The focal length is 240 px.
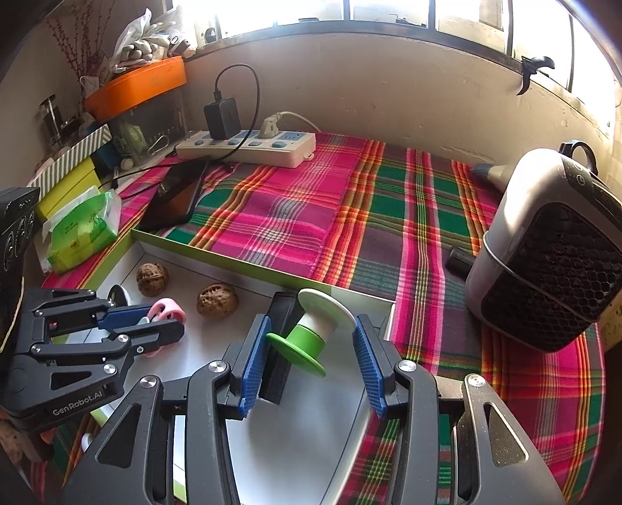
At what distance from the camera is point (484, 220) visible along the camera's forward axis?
22.2 centimetres

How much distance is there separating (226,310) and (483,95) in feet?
1.494

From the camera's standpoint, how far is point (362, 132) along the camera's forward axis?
0.383 meters

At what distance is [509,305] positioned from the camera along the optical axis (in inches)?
4.39

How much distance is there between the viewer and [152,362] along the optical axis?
0.455 feet

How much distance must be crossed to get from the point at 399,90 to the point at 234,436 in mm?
472

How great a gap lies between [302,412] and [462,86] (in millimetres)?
460

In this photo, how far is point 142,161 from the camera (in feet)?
1.305

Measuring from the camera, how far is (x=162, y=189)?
0.280m

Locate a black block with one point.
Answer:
(278,350)

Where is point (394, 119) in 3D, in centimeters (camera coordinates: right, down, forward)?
(14.7, -24.6, 34.3)

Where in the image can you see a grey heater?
(552, 249)

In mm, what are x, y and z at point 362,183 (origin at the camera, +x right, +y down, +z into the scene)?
(63, -92, 271)

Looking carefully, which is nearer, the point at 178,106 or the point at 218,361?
the point at 218,361

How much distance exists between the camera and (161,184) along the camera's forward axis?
289 mm

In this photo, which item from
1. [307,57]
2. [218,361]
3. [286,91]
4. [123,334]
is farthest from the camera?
[286,91]

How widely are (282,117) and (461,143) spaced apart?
13.07 inches

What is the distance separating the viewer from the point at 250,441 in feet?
0.353

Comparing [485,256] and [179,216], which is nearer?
[485,256]
